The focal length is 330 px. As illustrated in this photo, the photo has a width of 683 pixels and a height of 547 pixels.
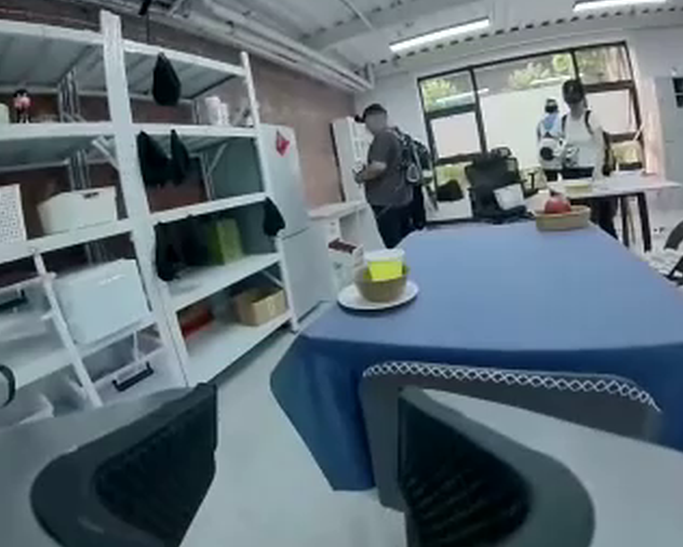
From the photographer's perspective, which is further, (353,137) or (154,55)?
(353,137)

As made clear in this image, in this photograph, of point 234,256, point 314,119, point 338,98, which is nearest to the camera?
point 234,256

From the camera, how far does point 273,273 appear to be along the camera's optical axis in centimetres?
230.2

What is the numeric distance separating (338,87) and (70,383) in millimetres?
5120

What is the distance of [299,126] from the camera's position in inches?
143.46

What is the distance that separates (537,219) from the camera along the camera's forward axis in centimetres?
94.5

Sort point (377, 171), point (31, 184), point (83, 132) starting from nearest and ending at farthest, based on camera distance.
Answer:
point (83, 132) → point (31, 184) → point (377, 171)

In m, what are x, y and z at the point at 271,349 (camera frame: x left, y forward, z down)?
(0.474, 2.211, 0.528)

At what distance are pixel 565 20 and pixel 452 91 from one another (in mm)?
2133

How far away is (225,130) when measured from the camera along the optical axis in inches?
66.92

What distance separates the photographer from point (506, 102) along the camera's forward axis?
4.620 meters

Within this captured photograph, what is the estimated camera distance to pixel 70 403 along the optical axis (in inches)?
42.43

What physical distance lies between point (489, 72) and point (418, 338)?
5746mm

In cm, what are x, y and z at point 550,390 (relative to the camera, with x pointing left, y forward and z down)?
(-19.9, 28.7, 11.4)

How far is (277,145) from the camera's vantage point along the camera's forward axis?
7.274 ft

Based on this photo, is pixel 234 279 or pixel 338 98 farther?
pixel 338 98

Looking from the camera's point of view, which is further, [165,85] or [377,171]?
[377,171]

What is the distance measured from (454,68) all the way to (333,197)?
10.160 feet

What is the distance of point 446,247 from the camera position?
936 mm

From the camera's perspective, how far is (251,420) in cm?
153.0

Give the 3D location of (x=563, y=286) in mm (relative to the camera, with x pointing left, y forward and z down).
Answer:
(-398, 544, 32)

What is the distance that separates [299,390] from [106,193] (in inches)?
46.86

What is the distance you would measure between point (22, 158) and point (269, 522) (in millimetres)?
1872
